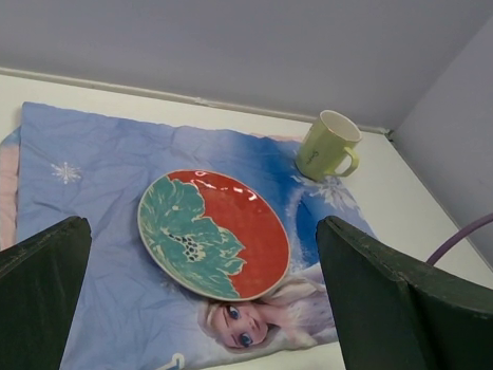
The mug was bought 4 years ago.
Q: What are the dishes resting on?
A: They are on a blue printed cloth spread over a white surface.
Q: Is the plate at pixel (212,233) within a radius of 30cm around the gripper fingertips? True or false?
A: False
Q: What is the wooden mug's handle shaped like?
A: The mug isn't wooden-looking; it's plain light green with a loop handle.
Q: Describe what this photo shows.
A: A red and green patterned plate and a light green mug sit on a blue cloth printed with snowflakes and a cartoon face. The cloth lies on a white surface with plain grey panels behind it. Dark gripper fingers reach in from the lower left and lower right.
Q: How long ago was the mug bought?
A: 4 years ago
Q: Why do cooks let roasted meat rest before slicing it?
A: Resting helps the meat hold on to more of its juices when it is cut.
